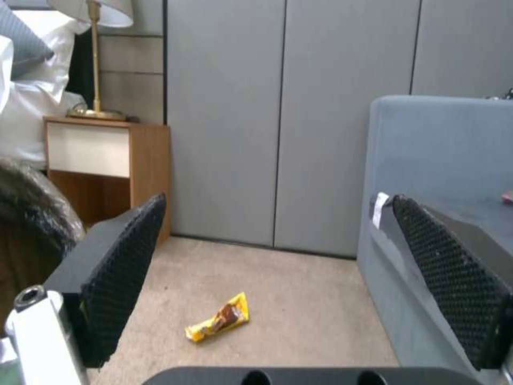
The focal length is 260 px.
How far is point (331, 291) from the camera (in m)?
1.011
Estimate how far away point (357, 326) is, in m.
0.828
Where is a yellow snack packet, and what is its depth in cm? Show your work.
Pixel: (219, 319)
Opposite edges: (192, 341), (248, 304)
Size in pixels = sqrt((248 - 192)^2 + (341 - 304)^2) = 67 px
Real size ≈ 18.9 cm
Distance = focal length * real size / size in pixels = 260 * 18.9 / 67 = 73.3 cm
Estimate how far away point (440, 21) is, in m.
1.036
